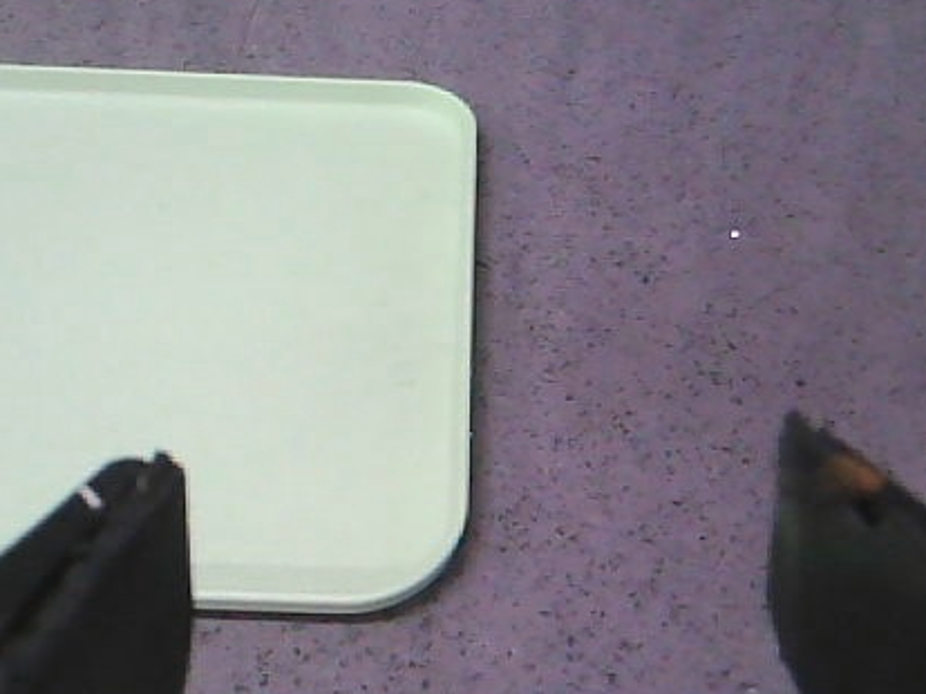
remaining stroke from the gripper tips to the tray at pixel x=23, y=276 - 29 cm
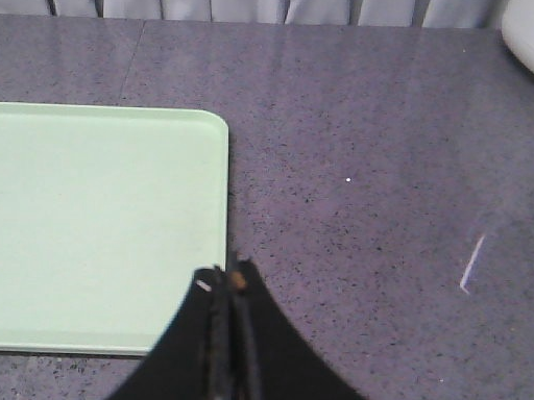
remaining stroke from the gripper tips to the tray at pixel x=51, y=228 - 26 cm
